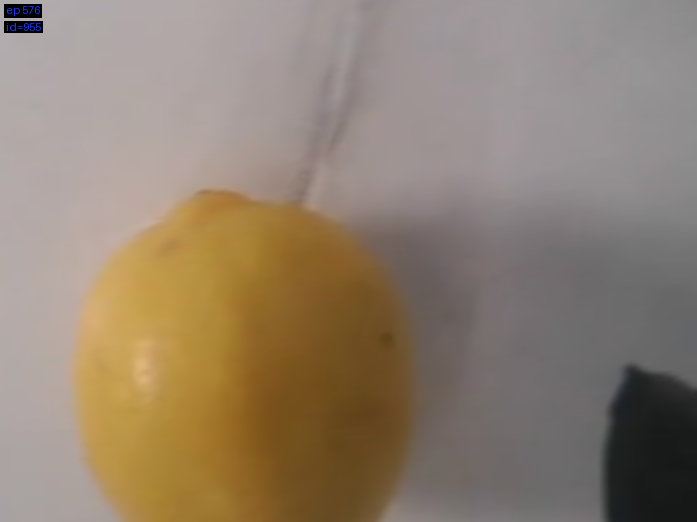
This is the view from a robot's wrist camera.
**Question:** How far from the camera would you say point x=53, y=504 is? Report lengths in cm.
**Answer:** 20.5 centimeters

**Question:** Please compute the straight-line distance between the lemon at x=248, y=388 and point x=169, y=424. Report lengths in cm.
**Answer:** 1.3 centimeters

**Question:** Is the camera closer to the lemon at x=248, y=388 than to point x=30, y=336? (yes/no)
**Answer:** Yes

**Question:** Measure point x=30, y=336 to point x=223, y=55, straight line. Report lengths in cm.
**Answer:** 6.7 centimeters

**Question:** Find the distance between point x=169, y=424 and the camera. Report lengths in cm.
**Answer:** 15.2 centimeters

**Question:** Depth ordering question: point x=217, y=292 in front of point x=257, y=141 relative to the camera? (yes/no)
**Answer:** Yes

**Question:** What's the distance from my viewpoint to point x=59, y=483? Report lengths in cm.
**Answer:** 20.4 centimeters

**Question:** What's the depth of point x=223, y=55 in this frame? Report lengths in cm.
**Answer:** 19.5 centimeters

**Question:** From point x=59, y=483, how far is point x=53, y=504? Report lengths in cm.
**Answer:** 0.4 centimeters

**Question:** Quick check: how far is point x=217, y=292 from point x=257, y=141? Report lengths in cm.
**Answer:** 5.2 centimeters

